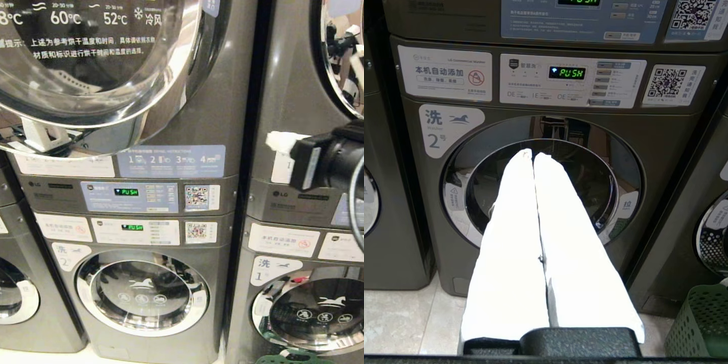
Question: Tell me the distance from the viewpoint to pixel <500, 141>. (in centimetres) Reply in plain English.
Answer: About 78.1 cm from the camera.

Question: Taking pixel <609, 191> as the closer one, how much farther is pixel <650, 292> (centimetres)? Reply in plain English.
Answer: 31.4 cm more distance.

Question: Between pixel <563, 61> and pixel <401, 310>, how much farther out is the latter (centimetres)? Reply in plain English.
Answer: I'd say 56.0 cm.

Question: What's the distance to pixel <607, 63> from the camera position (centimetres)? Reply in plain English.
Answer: The depth is 65.5 cm.

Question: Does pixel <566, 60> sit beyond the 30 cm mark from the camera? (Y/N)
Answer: Y

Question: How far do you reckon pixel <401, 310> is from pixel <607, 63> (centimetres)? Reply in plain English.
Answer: About 112.5 cm apart.

